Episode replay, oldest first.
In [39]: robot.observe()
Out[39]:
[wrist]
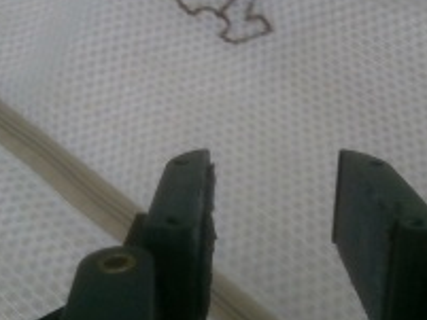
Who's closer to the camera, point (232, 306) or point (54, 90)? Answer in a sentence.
Between point (232, 306) and point (54, 90), the one more in the foreground is point (232, 306).
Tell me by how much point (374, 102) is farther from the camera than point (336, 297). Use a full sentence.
The distance from the camera to point (374, 102) minus the distance to point (336, 297) comes out to 0.9 inches.
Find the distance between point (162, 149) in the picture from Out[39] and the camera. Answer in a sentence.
The distance between the camera and point (162, 149) in the picture from Out[39] comes out to 6.9 inches.
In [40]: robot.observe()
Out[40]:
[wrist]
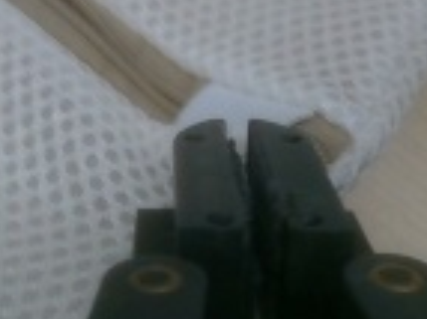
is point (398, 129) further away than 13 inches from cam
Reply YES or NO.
NO.
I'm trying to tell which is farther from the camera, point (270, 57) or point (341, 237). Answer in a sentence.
In this photo, of point (270, 57) and point (341, 237), the more distant one is point (270, 57).
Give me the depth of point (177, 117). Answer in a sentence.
From where the picture was taken, point (177, 117) is about 5.6 inches away.
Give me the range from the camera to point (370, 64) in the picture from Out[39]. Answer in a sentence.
Relative to the camera, point (370, 64) in the picture from Out[39] sits at a depth of 7.0 inches.
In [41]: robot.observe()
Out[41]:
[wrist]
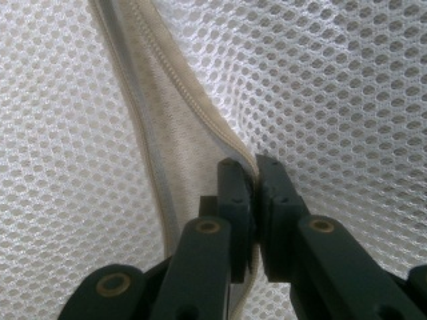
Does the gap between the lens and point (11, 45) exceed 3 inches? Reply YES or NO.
YES.
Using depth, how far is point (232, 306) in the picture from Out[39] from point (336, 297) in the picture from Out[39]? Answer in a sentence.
The real-world distance between point (232, 306) in the picture from Out[39] and point (336, 297) in the picture from Out[39] is approximately 1.4 inches.
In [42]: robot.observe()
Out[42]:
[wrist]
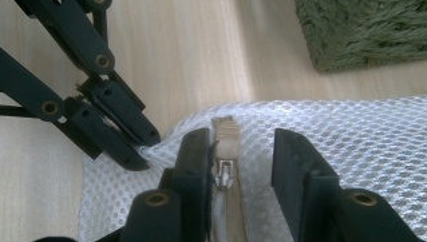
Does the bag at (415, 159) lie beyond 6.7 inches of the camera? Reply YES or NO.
NO.
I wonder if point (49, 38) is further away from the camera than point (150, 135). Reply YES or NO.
YES.
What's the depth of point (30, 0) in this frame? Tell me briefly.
The range from the camera to point (30, 0) is 3.8 inches.
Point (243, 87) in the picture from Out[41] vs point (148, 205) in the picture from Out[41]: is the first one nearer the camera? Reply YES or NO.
YES.
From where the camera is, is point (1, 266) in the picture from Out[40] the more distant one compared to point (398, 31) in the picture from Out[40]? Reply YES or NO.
NO.
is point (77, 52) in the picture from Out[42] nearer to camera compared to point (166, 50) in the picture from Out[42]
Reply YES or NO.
YES.
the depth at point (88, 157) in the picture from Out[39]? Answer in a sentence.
Seen from the camera, point (88, 157) in the picture from Out[39] lies at a depth of 6.9 inches.
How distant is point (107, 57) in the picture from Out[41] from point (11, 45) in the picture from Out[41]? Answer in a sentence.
The estimated distance from point (107, 57) in the picture from Out[41] to point (11, 45) in the picture from Out[41] is 2.1 inches.
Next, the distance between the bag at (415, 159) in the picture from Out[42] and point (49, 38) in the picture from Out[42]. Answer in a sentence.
The segment joining the bag at (415, 159) in the picture from Out[42] and point (49, 38) in the picture from Out[42] has a length of 8.1 inches.
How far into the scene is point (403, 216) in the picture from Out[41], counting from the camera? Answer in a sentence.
Seen from the camera, point (403, 216) in the picture from Out[41] lies at a depth of 4.9 inches.
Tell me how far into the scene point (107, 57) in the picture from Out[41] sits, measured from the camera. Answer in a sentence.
The estimated depth of point (107, 57) in the picture from Out[41] from the camera is 4.1 inches.
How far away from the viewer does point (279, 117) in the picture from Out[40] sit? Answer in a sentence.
The distance between the lens and point (279, 117) in the picture from Out[40] is 5.6 inches.
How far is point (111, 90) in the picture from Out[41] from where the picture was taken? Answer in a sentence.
The range from the camera to point (111, 90) in the picture from Out[41] is 4.3 inches.
